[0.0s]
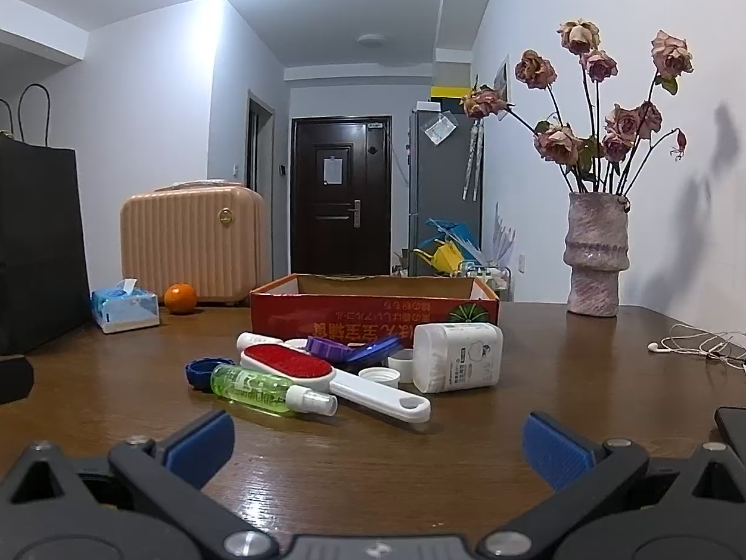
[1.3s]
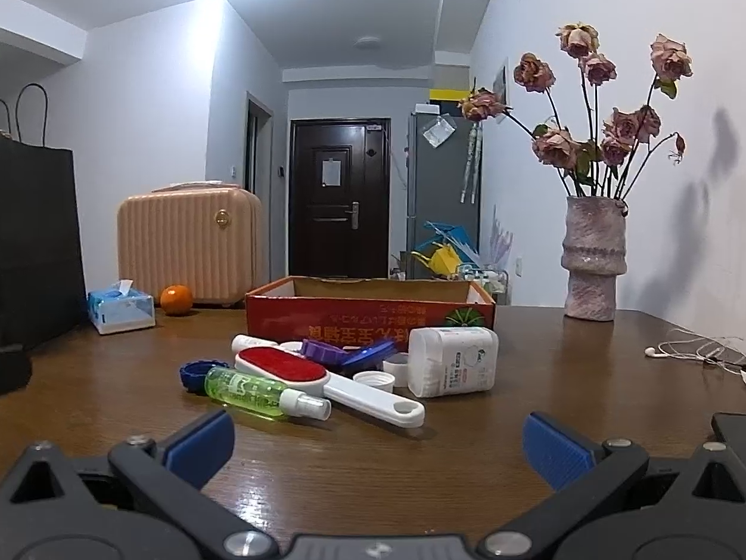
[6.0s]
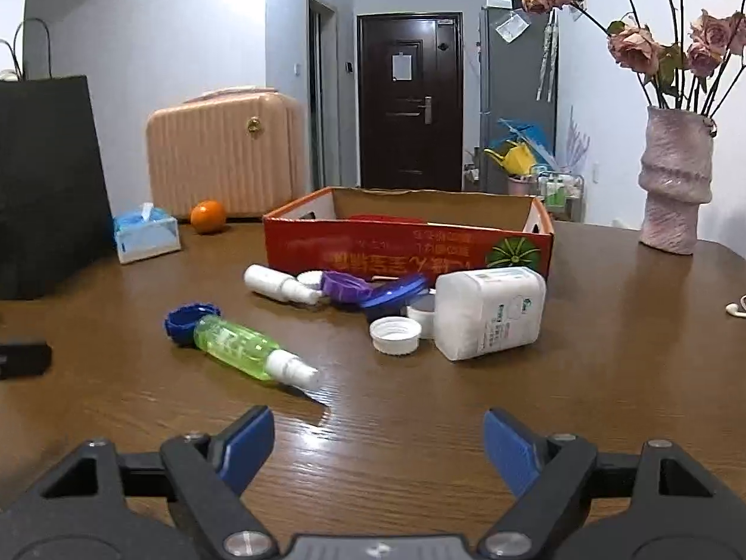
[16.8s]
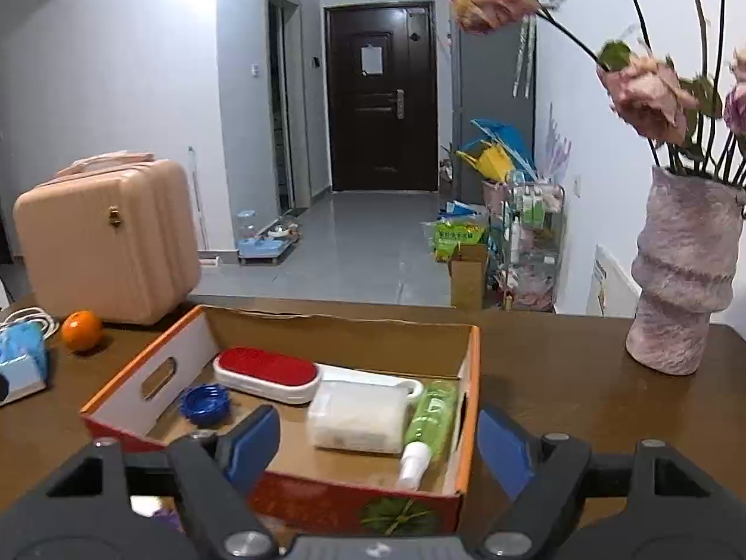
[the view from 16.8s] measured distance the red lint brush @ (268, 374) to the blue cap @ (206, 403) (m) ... 0.071
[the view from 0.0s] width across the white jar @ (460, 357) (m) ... 0.093
